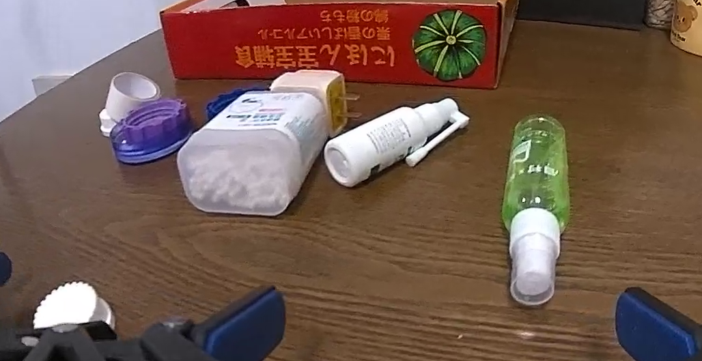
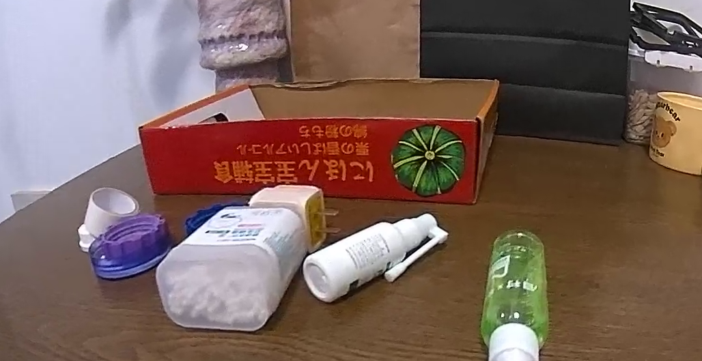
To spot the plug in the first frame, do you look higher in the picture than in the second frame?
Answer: Yes.
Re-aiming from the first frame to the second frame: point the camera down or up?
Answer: Up.
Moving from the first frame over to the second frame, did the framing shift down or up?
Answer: Up.
